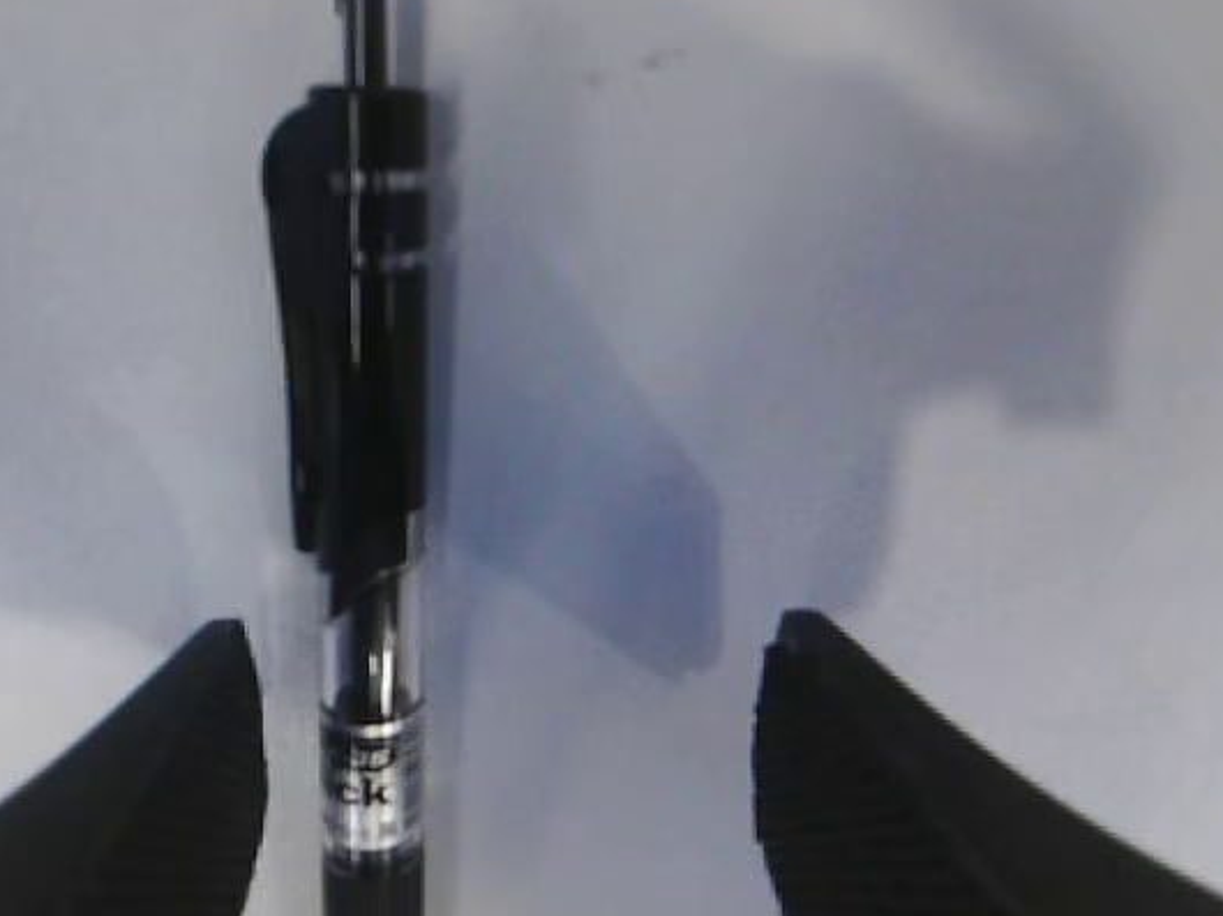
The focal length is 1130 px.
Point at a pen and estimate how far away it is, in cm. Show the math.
Location: (365, 501)
Edge pixels: (291, 494), (425, 494)
Size in pixels = 425 - 291 = 134 px
True size ≈ 1.4 cm
Depth = focal length · true size / size in pixels = 1130 · 1.4 / 134 = 11.8 cm
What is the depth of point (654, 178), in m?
0.115
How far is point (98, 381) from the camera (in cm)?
12.3
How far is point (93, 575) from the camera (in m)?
0.129
